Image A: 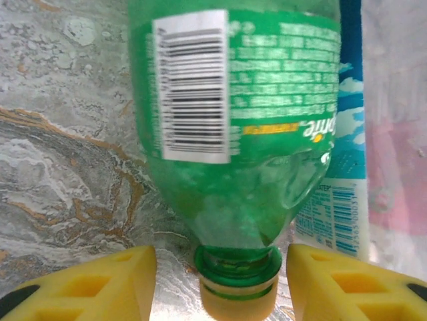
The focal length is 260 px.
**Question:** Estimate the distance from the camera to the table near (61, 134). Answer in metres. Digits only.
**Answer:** 0.093

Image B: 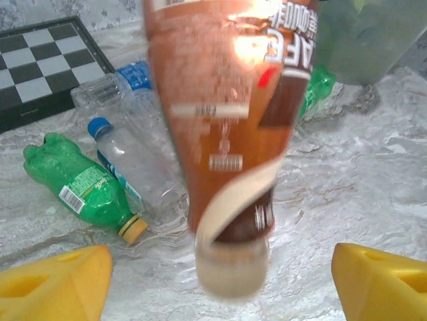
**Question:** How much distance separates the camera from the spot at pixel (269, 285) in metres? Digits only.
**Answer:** 0.308

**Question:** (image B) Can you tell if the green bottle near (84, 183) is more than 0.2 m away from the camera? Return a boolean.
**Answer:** true

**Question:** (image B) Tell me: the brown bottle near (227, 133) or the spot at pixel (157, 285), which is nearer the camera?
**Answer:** brown bottle near (227, 133)

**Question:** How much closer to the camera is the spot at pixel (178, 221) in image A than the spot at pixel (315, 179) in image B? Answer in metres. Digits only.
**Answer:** 0.287

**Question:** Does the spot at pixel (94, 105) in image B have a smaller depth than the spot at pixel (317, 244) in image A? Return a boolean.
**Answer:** false

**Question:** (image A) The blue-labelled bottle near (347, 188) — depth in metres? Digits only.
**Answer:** 0.083

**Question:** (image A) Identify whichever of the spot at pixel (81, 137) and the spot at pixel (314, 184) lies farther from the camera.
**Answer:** spot at pixel (81, 137)

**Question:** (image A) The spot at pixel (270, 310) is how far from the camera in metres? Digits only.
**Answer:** 0.090

